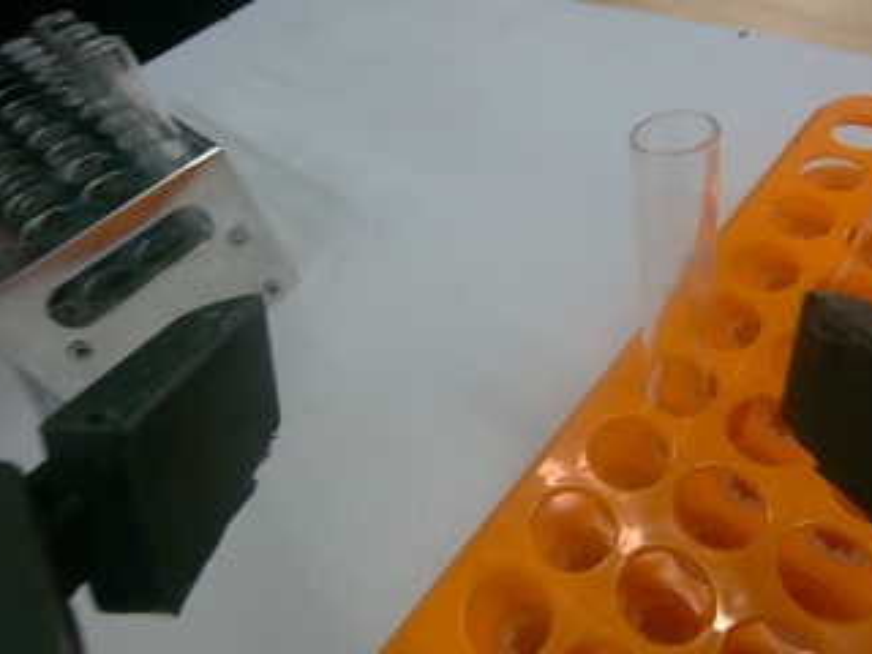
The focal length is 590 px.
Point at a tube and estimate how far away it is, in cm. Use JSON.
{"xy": [674, 143], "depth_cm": 10.1}
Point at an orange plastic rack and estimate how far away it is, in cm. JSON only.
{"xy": [668, 540], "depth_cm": 12.3}
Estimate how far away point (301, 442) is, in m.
0.218
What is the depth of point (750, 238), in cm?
17.0
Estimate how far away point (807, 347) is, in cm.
8.0
